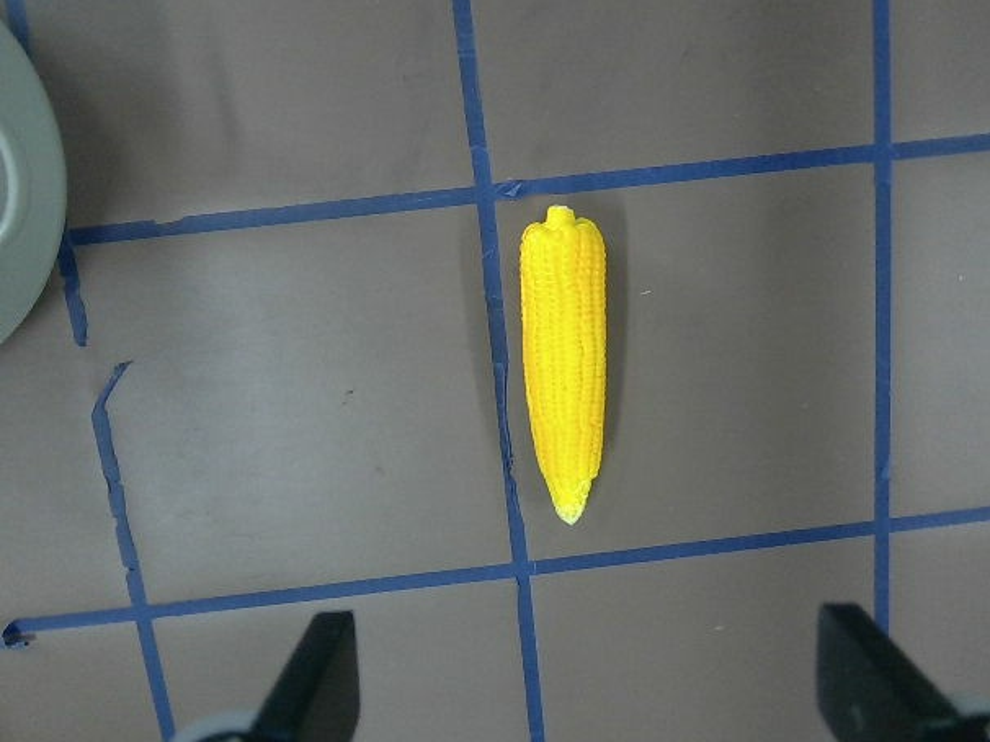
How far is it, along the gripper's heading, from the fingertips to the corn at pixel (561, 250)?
25.6 centimetres

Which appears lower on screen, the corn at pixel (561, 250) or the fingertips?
the fingertips

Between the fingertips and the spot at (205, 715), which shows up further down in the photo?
the spot at (205, 715)

